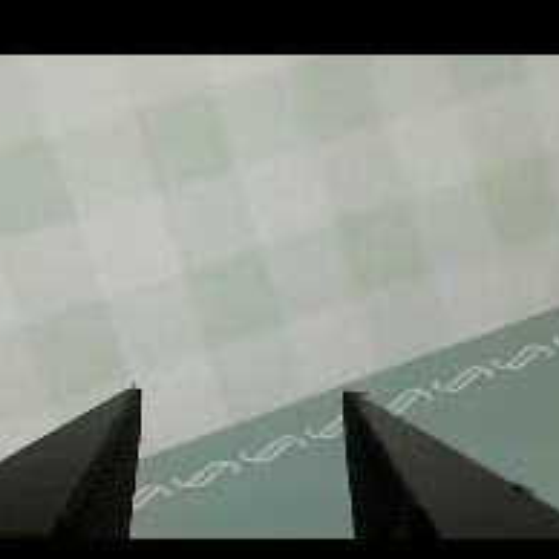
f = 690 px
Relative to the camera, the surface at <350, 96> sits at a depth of 34.3 cm.
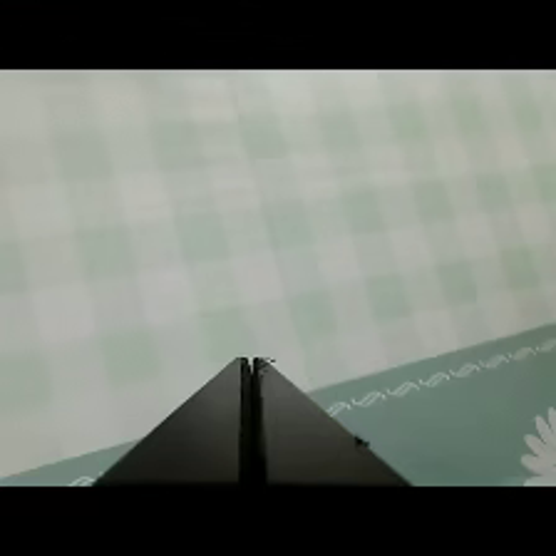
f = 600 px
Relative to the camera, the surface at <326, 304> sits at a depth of 50.3 cm.
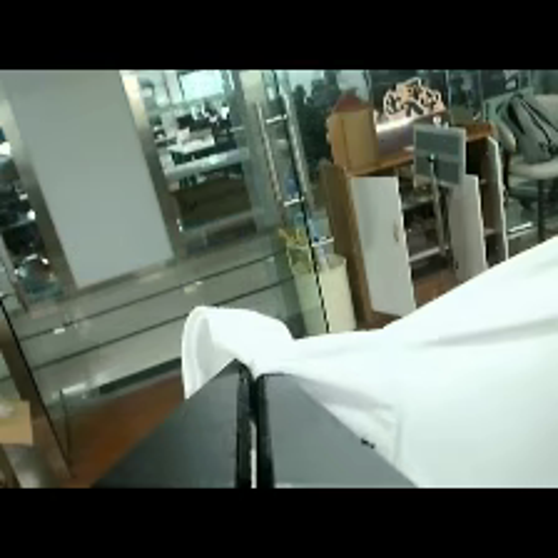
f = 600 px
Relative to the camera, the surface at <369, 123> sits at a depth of 188.9 cm.
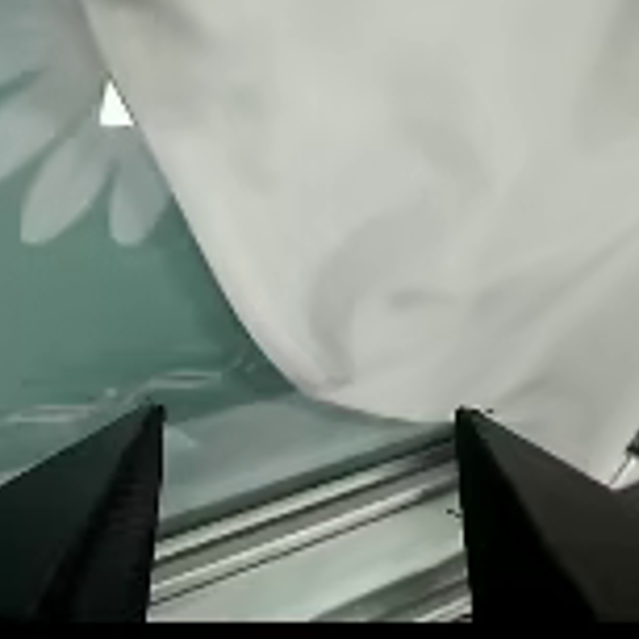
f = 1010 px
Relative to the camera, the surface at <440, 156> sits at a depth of 25.7 cm.
